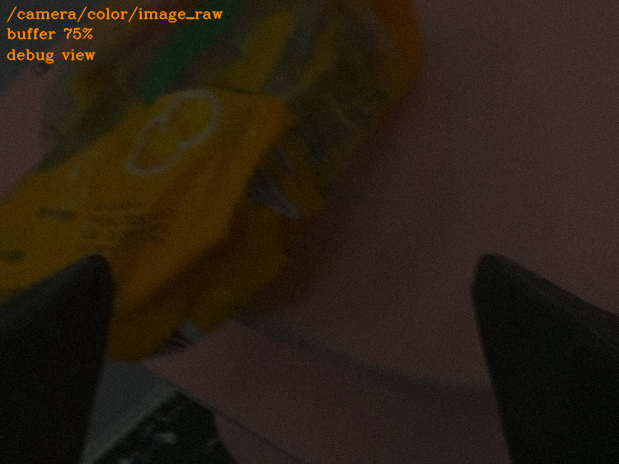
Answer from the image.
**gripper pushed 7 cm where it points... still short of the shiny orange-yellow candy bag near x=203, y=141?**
Nope

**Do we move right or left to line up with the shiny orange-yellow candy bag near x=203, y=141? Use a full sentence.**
Relative to my fingers, the shiny orange-yellow candy bag near x=203, y=141 is on my left.

